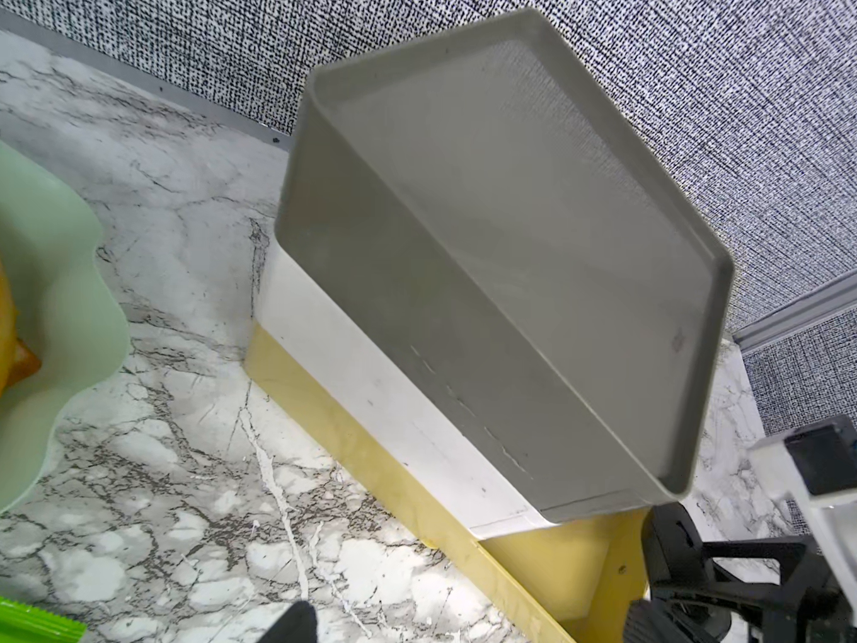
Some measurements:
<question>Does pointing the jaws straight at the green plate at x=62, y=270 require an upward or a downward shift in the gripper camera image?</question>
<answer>Up.</answer>
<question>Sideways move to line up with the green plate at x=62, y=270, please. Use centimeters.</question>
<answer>Left by 20.9 centimetres.</answer>
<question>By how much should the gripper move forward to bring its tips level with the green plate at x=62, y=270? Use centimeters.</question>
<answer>16.0 centimetres.</answer>
